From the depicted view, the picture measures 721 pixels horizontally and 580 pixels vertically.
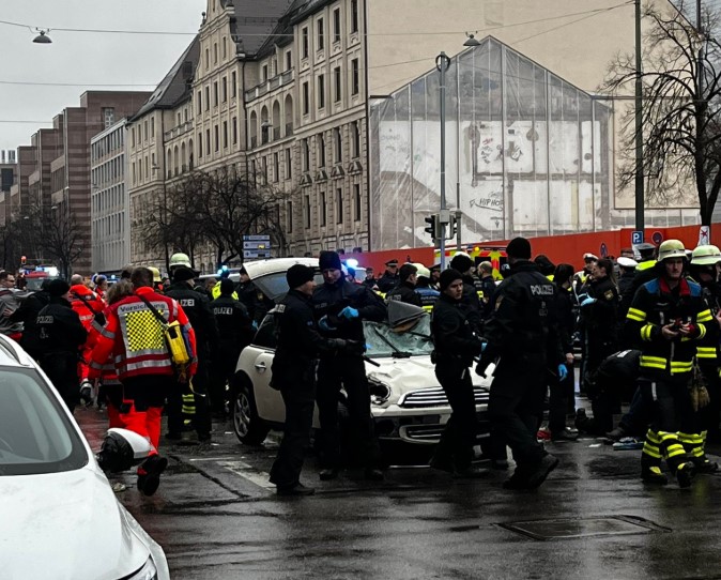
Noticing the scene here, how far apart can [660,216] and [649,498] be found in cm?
5937

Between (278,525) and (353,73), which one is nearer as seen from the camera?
(278,525)

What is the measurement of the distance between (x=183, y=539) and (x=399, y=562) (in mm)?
1570

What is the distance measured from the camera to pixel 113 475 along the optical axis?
39.3ft

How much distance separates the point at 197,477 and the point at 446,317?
2.53 m

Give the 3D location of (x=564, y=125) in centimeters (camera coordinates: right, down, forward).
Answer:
(988, -796, 6800)

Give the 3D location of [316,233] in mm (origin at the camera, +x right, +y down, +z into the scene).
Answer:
(-2406, -3043, 76000)

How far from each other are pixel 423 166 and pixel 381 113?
3.29m

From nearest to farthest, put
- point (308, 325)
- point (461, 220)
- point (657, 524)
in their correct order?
point (657, 524) → point (308, 325) → point (461, 220)

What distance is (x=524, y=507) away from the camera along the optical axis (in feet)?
32.8

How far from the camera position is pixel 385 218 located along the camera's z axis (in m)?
67.1

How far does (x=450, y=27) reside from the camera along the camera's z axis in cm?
6850

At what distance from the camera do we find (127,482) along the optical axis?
11742 millimetres

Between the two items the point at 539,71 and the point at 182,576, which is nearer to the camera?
the point at 182,576

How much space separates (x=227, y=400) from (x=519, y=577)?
1175 centimetres

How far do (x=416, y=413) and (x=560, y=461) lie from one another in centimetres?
147

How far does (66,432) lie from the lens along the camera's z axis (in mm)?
5695

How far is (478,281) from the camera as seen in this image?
21.6 m

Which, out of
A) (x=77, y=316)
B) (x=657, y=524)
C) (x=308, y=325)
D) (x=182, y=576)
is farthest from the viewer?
(x=77, y=316)

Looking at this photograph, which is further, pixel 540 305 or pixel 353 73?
pixel 353 73

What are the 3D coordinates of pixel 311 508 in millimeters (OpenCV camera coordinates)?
(-352, 1581, 10133)

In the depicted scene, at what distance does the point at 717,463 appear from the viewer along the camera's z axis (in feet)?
38.9

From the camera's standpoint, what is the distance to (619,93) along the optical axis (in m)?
69.1
